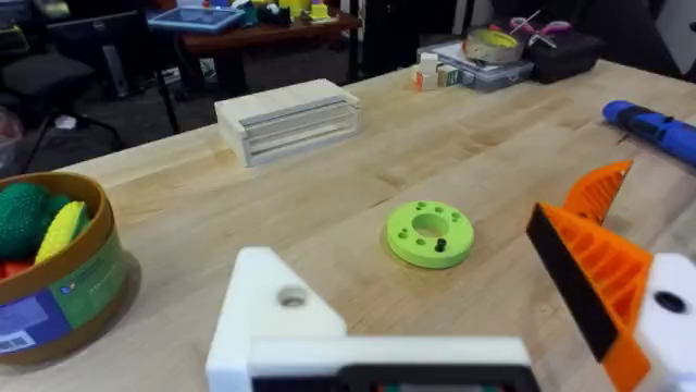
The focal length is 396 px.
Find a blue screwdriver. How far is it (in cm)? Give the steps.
Position in the image: (653, 124)
Endpoints: (647, 142), (661, 114)
Span in the image = sqrt((661 - 647)^2 + (142 - 114)^2) = 31 px
Physical span ≈ 4.3 cm
Distance = focal length * physical span / span in the image = 396 * 4.3 / 31 = 54.9 cm
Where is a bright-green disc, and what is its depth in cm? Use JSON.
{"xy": [429, 231], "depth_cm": 42.7}
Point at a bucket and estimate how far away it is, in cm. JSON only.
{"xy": [44, 271], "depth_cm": 26.4}
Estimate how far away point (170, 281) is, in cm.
37.6
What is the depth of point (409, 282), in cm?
37.4
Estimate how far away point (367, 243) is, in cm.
41.6
